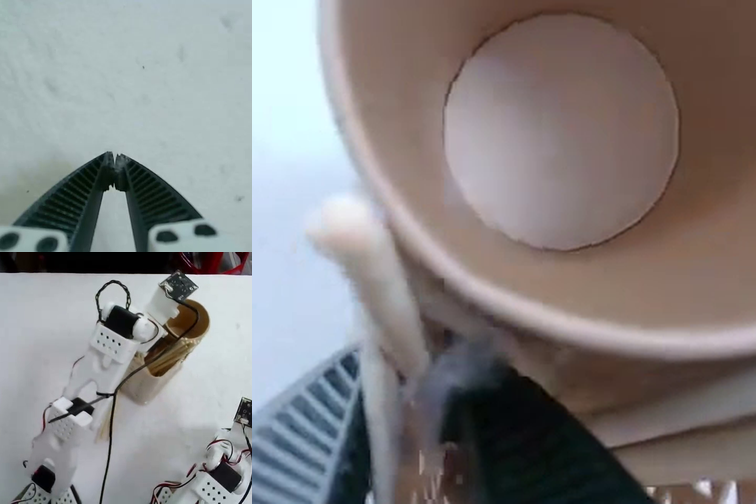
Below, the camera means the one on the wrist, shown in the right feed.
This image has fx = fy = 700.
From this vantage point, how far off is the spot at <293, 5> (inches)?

Depth: 11.1 in.

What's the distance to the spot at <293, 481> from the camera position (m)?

That's 0.114 m.

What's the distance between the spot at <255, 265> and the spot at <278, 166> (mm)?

About 43 mm.

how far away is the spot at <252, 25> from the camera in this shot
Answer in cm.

Approximately 28.3 cm.

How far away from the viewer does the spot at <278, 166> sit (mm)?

The camera is 285 mm from the spot at <278, 166>.

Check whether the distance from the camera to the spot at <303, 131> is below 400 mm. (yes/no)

yes

